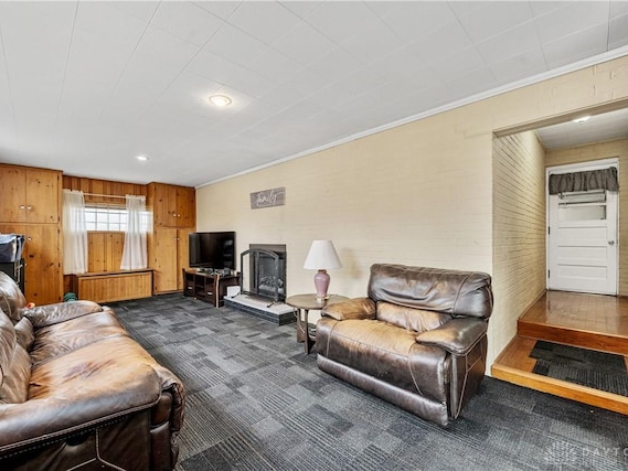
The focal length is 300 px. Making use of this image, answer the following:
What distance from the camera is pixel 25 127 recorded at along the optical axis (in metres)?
3.34

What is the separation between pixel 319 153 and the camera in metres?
4.21

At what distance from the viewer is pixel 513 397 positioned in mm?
2312

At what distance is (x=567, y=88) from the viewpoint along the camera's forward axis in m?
2.30

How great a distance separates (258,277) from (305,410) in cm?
329

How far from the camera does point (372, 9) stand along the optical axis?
1690 millimetres

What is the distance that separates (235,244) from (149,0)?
4.55 m

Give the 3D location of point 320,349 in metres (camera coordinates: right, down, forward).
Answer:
(0.06, 0.99, 2.63)

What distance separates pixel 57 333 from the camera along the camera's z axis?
2.37 meters

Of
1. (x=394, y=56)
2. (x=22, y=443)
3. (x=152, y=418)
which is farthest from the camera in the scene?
(x=394, y=56)

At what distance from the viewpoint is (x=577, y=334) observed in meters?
3.08

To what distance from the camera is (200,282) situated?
5932mm

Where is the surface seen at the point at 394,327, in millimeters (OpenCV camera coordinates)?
(667, 761, 2513)

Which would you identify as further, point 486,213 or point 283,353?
point 283,353

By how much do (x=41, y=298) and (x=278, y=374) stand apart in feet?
16.4

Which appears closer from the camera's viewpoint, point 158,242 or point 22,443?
point 22,443

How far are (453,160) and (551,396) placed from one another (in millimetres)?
2087

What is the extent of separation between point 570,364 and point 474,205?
1635mm

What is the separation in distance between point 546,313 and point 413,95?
10.3 ft

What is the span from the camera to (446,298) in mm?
2499

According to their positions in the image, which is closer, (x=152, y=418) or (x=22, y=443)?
(x=22, y=443)

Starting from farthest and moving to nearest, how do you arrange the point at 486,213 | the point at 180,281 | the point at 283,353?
1. the point at 180,281
2. the point at 283,353
3. the point at 486,213

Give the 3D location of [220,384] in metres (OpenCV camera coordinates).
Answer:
(-0.80, 1.26, 2.56)
